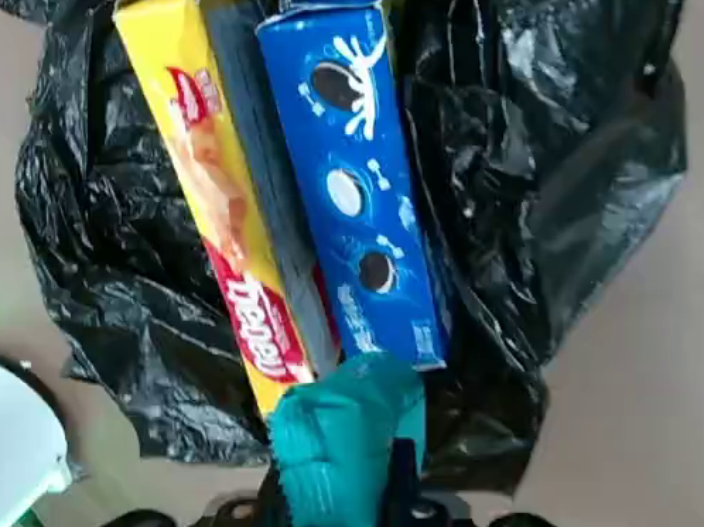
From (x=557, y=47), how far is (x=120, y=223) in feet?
0.937

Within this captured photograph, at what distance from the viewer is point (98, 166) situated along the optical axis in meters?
0.340

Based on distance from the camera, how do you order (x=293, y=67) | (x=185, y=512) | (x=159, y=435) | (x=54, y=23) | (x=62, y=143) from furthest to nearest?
(x=185, y=512) → (x=159, y=435) → (x=62, y=143) → (x=54, y=23) → (x=293, y=67)

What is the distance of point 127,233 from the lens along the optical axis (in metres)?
0.357

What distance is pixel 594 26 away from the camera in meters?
0.157

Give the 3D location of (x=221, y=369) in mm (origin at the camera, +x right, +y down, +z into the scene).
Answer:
(-86, 70, 362)

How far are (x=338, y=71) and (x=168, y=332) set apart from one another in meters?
0.217

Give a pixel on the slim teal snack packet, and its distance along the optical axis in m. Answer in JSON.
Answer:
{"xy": [332, 486], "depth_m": 0.122}

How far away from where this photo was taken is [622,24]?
157 millimetres

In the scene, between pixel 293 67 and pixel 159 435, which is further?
pixel 159 435

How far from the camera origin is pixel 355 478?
124mm

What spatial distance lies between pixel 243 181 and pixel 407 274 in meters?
0.087

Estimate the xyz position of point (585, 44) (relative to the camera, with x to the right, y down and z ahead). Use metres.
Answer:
(0.068, -0.064, 0.159)

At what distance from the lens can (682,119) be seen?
0.238 meters

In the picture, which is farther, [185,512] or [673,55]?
[185,512]

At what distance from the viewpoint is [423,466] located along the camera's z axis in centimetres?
31.3

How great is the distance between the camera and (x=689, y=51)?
0.237m

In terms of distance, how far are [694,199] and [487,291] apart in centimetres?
13.2
